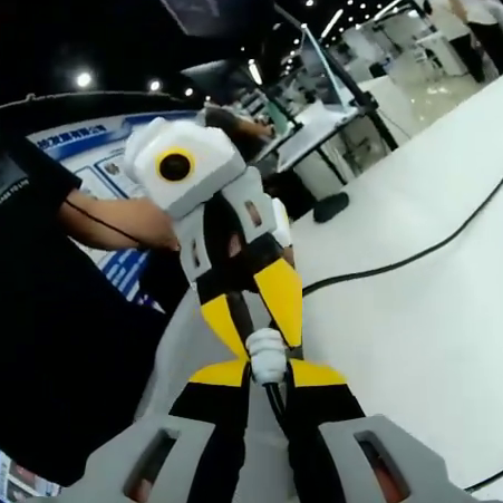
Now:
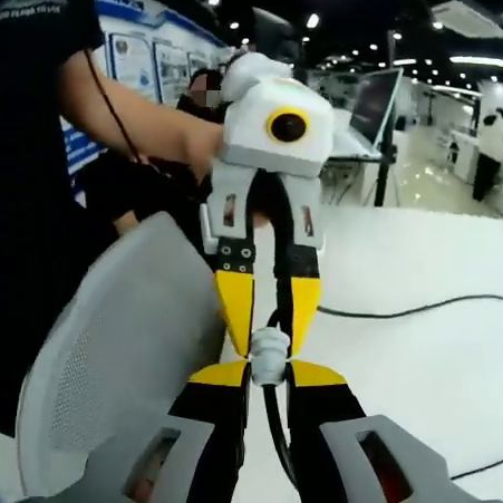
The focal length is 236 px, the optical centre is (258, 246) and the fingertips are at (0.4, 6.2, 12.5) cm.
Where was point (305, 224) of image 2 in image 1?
[252, 219]
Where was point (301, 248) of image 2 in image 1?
[254, 242]
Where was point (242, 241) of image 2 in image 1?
[210, 271]
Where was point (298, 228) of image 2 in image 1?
[248, 227]
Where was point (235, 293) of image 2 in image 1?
[218, 316]
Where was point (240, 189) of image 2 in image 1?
[197, 230]
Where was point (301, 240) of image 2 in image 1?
[253, 235]
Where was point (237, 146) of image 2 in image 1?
[171, 204]
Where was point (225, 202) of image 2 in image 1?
[192, 248]
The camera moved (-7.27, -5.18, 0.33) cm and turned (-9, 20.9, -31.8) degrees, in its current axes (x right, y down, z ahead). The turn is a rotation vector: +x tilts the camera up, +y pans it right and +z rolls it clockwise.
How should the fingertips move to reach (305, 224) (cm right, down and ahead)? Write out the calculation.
Match in image 1: (252, 219)
Lens distortion: small
Corrected for the turn = (252, 219) rotated by (9, -20.9, 31.8) degrees = (192, 155)
Disparity in x = 192 − 305 = -113 px
Pixels from centre = 192 − 258 = -66 px
Depth = (focal length × move right − pixels from centre × move ahead) / disparity = (236 × (-7.27) − (-66) × 0.33) / (-113) = (-1715.72 − (-21.78)) / (-113) = -1693.94 / (-113) = 15.0 cm
Right of the camera = (x − centre x) × depth / focal length = (305 − 258) × 15.0 / 236 = 3.0 cm
Down from the camera = (y − centre y) × depth / focal length = (224 − 246) × 15.0 / 236 = -1.4 cm
Offset = (right, down, depth) − fingertips = (3.0, -1.4, 15.0) − (0.4, 6.2, 12.5) = (2.6, -7.6, 2.5) cm
Between the fingers? no
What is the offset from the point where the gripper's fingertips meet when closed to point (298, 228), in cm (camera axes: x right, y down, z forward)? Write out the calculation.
Match in image 1: (248, 227)
Lens distortion: small
Corrected for the turn = (248, 227) rotated by (9, -20.9, 31.8) degrees = (184, 160)
Disparity in x = 184 − 298 = -114 px
Pixels from centre = 184 − 258 = -74 px
Depth = (focal length × move right − pixels from centre × move ahead) / disparity = (236 × (-7.27) − (-74) × 0.33) / (-114) = (-1715.72 − (-24.42)) / (-114) = -1691.3 / (-114) = 14.8 cm
Right of the camera = (x − centre x) × depth / focal length = (298 − 258) × 14.8 / 236 = 2.5 cm
Down from the camera = (y − centre y) × depth / focal length = (228 − 246) × 14.8 / 236 = -1.1 cm
Offset = (right, down, depth) − fingertips = (2.5, -1.1, 14.8) − (0.4, 6.2, 12.5) = (2.1, -7.3, 2.3) cm
Between the fingers? no
